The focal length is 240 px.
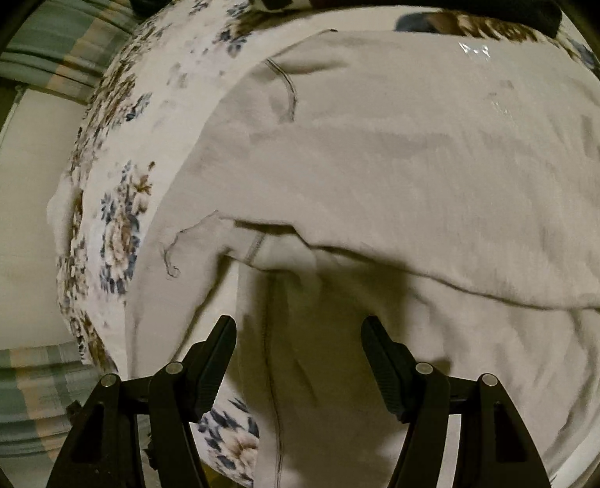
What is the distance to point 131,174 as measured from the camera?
0.296m

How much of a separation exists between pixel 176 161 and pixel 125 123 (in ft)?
0.931

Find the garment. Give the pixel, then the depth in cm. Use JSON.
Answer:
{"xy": [417, 168], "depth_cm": 12.9}

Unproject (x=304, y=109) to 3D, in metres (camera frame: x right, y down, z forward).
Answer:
(0.004, -0.103, 0.165)

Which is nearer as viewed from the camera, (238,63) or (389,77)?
(389,77)

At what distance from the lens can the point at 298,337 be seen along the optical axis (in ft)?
0.502

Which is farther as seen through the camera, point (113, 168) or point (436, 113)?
point (113, 168)

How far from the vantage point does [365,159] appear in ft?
0.469

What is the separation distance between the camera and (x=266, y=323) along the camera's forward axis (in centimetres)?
16.2

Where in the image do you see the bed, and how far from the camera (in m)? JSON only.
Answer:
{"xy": [116, 122], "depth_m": 0.381}

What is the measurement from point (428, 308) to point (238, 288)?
0.425 ft

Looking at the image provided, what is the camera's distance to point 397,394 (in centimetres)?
6.5

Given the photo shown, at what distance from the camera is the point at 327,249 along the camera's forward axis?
0.151m

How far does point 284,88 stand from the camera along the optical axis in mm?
175

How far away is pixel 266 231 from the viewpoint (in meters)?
0.168

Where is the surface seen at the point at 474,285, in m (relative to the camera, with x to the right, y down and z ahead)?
(0.099, 0.021, 0.109)

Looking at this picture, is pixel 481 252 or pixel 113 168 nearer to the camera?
pixel 481 252

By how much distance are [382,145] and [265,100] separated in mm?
109

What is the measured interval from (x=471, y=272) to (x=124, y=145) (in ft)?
1.685
